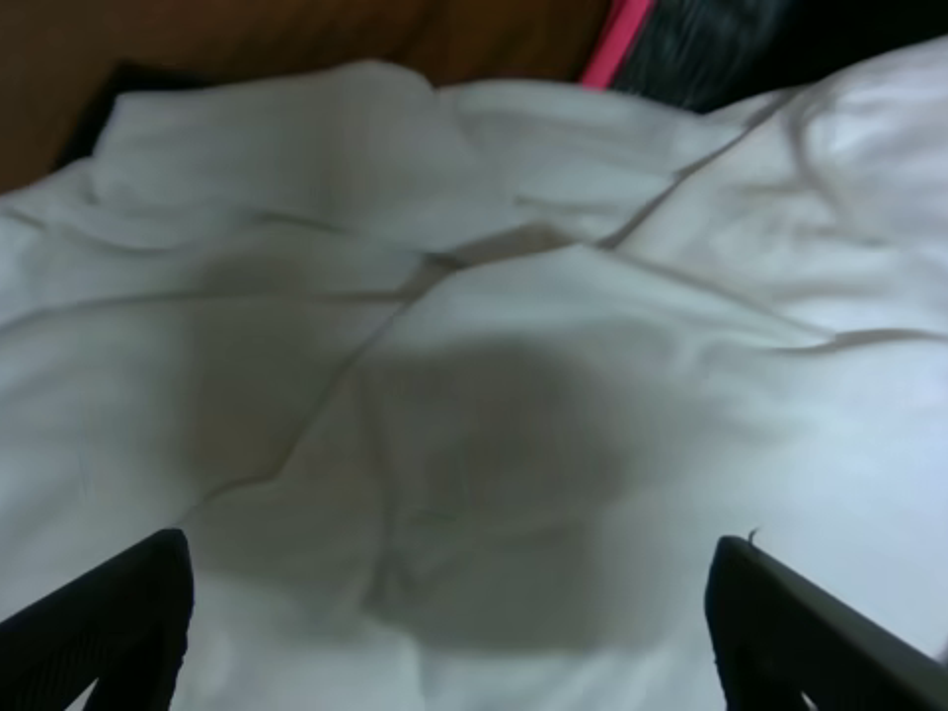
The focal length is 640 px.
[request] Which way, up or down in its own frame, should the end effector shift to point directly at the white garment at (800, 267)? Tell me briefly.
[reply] Move the gripper up.
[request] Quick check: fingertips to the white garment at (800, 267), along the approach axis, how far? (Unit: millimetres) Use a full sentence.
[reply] Moving straight along its axis, the tool tip reaches the level of the white garment at (800, 267) after 73 millimetres.
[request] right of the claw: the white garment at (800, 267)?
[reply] yes
